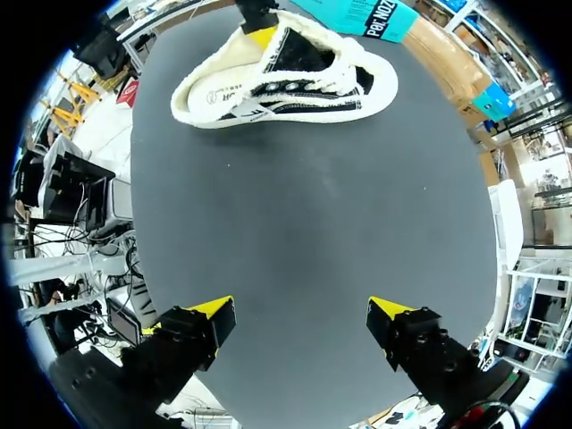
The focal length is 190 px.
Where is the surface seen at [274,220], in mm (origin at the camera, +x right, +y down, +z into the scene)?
(-26, -8, 214)

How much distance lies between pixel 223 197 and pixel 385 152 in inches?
9.00

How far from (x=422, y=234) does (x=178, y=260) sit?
0.338 meters

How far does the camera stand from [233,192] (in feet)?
0.690

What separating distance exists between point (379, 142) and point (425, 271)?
0.206m

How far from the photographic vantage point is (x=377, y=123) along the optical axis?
9.38 inches

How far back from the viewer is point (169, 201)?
200mm

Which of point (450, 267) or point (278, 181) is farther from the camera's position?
point (450, 267)

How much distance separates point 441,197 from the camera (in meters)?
0.246

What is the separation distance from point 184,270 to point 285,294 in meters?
0.129

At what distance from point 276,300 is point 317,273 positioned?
5.9 centimetres

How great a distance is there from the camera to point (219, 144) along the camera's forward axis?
8.30 inches

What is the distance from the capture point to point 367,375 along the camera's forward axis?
21.8 centimetres

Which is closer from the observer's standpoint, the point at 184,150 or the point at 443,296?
the point at 184,150

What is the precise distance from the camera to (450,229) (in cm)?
24.6

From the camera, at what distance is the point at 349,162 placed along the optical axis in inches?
8.98

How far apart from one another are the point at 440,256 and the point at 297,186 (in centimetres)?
25.3

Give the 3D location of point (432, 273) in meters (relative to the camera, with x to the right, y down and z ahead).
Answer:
(0.213, 0.073, 0.236)

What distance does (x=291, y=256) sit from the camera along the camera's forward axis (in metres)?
0.214

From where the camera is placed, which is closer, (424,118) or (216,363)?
(216,363)

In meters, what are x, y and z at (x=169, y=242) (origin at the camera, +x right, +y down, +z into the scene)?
(-0.163, 0.019, 0.198)
